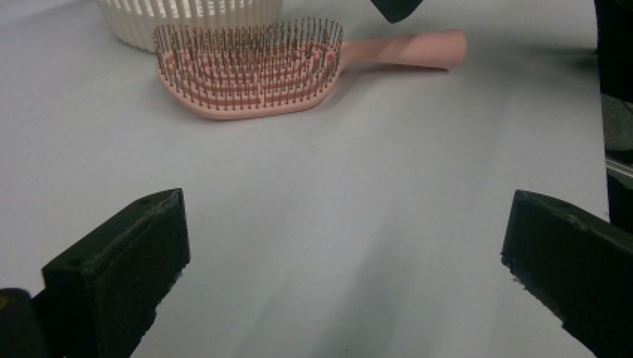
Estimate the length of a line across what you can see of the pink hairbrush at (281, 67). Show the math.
True size: about 22.1 cm
Edge pixels: (157, 74), (461, 59)
Size in pixels = sqrt((461 - 157)^2 + (74 - 59)^2) = 304 px
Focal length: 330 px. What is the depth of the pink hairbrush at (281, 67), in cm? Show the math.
Distance = focal length * true size / size in pixels = 330 * 22.1 / 304 = 24.0 cm
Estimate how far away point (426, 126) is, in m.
0.224
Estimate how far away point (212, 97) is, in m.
0.200
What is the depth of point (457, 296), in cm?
15.0
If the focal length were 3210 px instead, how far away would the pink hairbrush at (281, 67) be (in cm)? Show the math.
Distance = focal length * true size / size in pixels = 3210 * 22.1 / 304 = 233.4 cm
